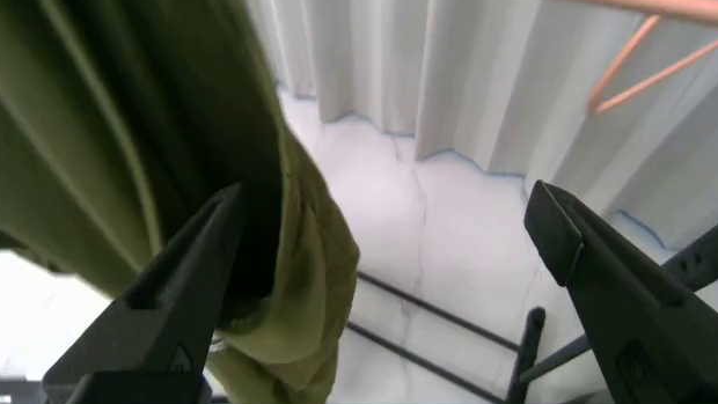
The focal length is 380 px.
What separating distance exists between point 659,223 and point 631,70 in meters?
0.53

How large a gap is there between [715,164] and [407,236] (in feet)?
2.58

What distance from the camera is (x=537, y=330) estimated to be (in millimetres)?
968

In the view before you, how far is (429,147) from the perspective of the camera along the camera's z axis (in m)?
1.33

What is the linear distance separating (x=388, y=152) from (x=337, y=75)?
33.2 centimetres

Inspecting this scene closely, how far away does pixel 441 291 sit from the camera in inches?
41.91

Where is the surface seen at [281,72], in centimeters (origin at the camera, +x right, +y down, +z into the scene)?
(-31.7, -53.3, 154.3)

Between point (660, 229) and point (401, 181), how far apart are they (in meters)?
0.79

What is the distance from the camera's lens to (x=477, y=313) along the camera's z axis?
1.02m

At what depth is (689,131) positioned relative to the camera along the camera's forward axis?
2.777 ft

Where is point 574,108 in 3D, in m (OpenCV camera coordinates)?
(0.553, -0.240, 0.955)

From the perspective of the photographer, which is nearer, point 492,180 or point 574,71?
point 574,71

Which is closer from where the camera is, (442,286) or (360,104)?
(442,286)

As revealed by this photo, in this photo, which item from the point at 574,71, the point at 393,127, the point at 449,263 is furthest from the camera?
the point at 393,127

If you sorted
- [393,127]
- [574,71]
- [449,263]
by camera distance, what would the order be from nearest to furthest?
[574,71] → [449,263] → [393,127]

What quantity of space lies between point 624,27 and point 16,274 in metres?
1.80

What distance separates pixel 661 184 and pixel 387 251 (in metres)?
0.77

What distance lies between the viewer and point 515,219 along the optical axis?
1.20 m

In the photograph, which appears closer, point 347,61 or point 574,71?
point 574,71

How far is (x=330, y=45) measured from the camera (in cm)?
126.0

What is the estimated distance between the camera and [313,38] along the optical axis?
4.015ft

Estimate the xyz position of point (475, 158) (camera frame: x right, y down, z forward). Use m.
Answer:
(0.404, -0.153, 1.308)

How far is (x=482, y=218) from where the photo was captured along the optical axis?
1207mm
